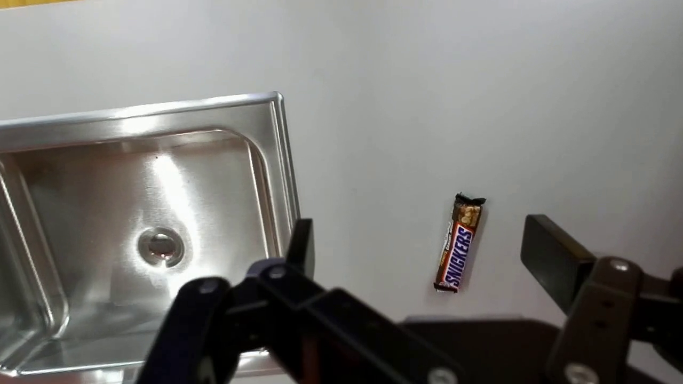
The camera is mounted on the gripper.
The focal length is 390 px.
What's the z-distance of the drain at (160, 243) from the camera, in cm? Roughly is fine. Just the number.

59

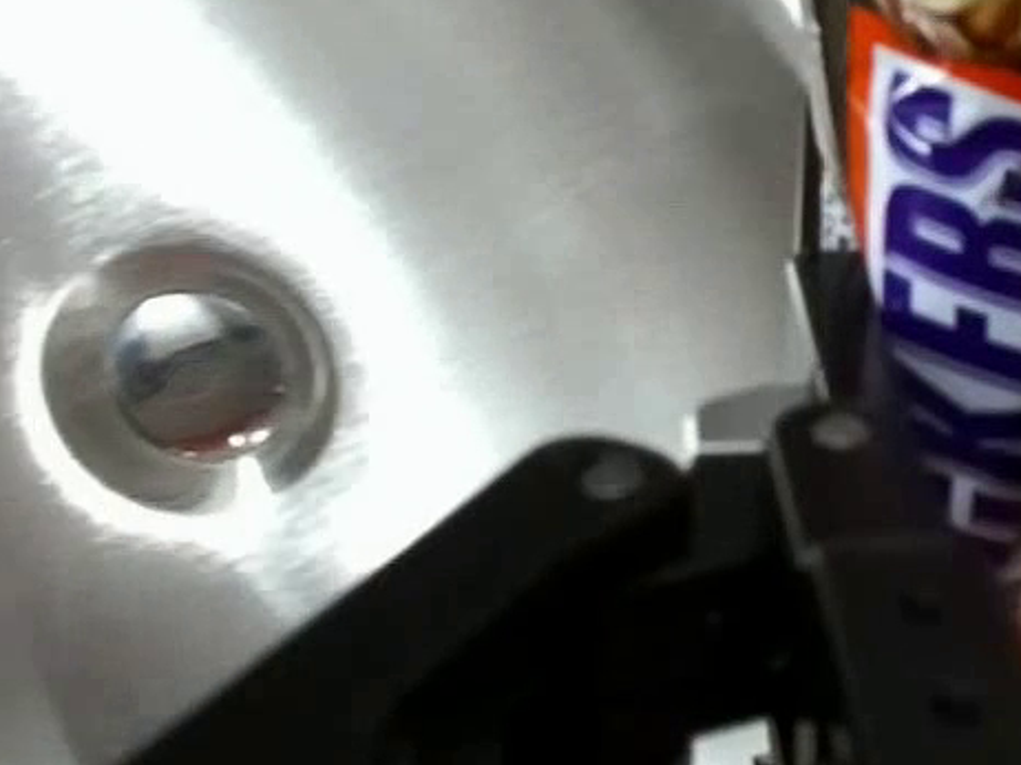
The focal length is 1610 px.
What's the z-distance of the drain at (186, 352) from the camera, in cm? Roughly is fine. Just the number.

37

